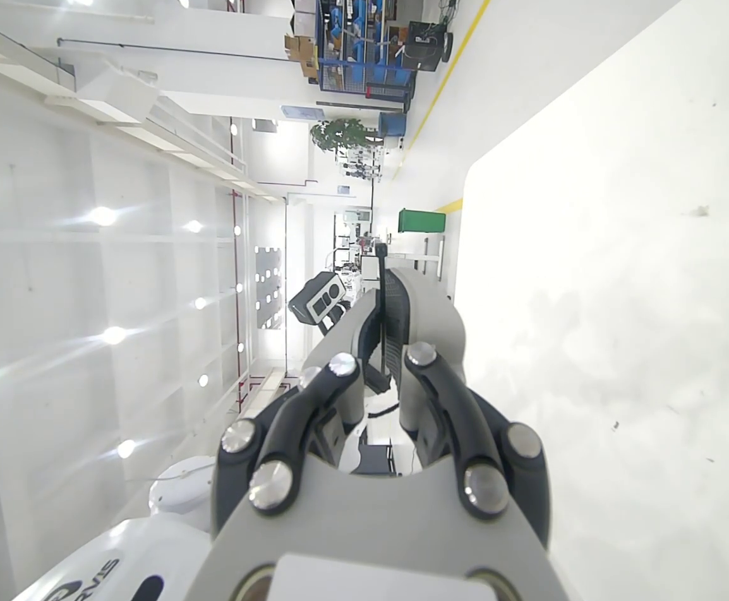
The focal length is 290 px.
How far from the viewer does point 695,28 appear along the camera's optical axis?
19.8 centimetres

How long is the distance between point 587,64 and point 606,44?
0.09 metres

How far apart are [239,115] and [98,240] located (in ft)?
9.02

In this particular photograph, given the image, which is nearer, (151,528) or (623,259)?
(623,259)

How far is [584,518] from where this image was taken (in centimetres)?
30.9

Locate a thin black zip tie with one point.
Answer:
(382,271)

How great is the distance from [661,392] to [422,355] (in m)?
0.28

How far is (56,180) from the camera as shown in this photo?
353.9 cm

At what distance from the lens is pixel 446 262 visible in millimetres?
2713

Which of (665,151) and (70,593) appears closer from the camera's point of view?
(665,151)

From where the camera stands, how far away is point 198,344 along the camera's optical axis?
573.4cm

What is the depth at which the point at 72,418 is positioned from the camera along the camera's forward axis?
12.349 feet

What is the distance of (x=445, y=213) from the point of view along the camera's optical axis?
2761 millimetres

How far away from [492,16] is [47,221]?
16.410 ft

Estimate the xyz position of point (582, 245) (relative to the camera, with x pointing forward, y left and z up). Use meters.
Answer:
(0.316, -0.261, 0.066)

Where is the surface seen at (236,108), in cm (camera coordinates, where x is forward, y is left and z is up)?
(430.9, 194.6, 296.1)

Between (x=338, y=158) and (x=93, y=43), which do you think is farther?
(x=338, y=158)

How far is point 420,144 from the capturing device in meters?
3.83
